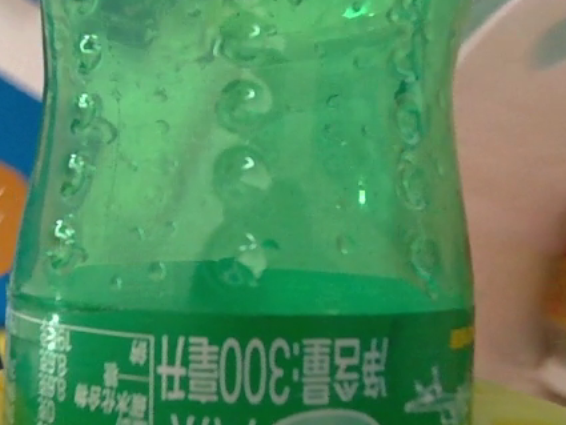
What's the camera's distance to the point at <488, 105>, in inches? approx. 10.5 in
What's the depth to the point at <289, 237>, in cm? approx. 6.1 cm
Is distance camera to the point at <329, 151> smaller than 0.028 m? no
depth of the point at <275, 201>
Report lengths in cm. approx. 6.2 cm
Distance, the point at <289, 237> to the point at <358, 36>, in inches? approx. 1.2 in
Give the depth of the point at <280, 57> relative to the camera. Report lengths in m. approx. 0.067 m
